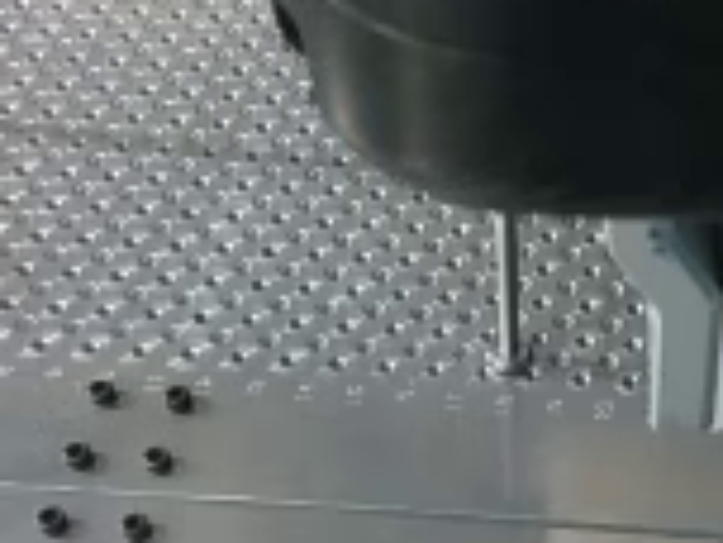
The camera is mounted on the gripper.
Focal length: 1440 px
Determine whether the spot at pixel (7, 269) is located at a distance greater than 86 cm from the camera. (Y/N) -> N
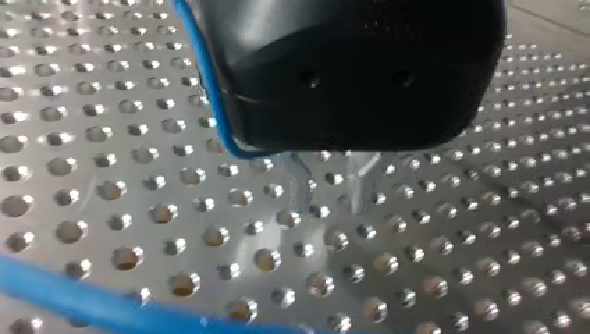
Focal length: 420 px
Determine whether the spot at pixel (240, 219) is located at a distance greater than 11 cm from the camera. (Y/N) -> Y
